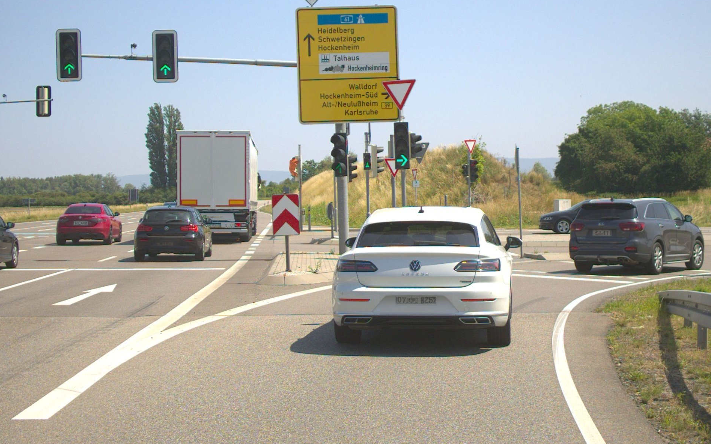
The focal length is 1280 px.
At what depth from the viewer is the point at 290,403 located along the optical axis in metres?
9.59

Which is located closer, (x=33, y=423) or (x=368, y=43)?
(x=33, y=423)

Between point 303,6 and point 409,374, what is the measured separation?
23.3 meters

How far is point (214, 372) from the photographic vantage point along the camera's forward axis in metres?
11.2

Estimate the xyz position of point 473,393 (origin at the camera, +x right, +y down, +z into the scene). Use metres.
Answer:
(0.94, 1.36, 10.25)

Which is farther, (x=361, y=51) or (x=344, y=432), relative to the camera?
(x=361, y=51)

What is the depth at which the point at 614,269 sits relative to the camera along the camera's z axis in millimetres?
29668

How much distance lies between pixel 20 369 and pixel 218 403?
114 inches

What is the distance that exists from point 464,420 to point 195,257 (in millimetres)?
23382

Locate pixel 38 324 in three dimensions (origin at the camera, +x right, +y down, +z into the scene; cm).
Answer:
(-389, 125, 1567)

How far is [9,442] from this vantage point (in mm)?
8064

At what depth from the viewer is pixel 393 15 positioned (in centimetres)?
3334

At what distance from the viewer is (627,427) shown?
868 centimetres

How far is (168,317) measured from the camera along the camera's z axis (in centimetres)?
1661

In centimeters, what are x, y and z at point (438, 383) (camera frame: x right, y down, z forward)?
(70, 135, 1080)

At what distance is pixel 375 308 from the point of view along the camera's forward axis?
11906 millimetres

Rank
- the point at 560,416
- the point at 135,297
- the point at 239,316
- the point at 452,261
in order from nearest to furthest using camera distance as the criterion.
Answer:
the point at 560,416 < the point at 452,261 < the point at 239,316 < the point at 135,297

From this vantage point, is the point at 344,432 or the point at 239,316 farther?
the point at 239,316

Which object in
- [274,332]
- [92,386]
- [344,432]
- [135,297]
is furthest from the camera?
[135,297]

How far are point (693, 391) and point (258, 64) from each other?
24.0 metres

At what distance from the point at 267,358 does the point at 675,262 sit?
59.8 feet

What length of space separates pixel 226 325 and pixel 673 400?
22.2 feet

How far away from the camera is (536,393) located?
398 inches
